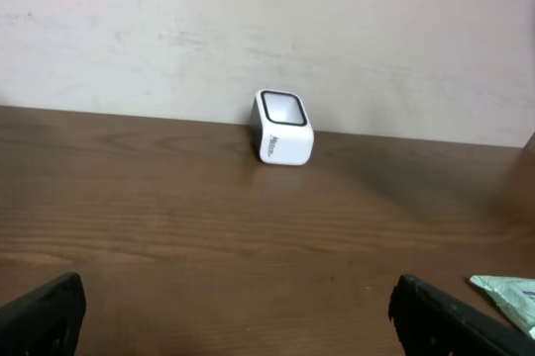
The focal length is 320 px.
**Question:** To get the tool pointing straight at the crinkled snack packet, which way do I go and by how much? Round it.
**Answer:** 0.30m to the right and 0.19m down should do it.

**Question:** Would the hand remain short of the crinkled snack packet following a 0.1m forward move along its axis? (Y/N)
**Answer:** Y.

